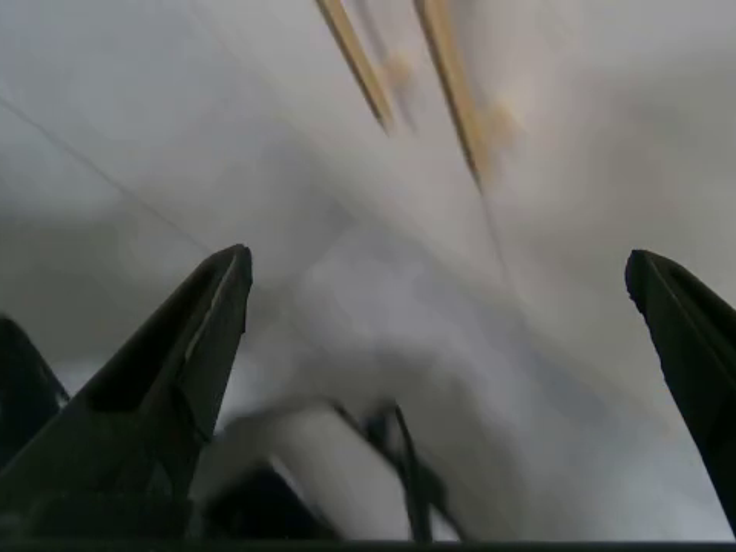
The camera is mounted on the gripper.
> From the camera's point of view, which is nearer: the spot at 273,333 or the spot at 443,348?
The spot at 443,348 is in front.
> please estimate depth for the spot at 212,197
Depth: 79.2 centimeters.
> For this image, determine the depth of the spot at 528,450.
Its depth is about 74.6 centimeters.
